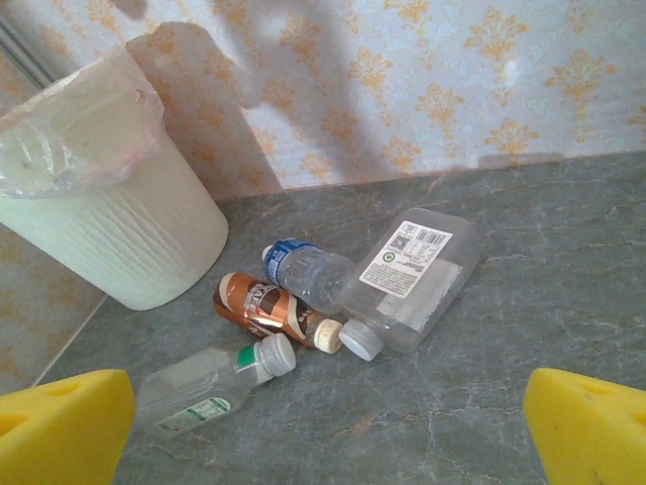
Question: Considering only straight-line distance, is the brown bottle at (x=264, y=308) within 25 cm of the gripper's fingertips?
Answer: nope

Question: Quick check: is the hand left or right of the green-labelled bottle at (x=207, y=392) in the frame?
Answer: right

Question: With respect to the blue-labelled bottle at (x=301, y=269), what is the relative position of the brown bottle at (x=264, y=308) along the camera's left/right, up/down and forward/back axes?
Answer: left: 4.0 cm / down: 4.3 cm / forward: 1.0 cm

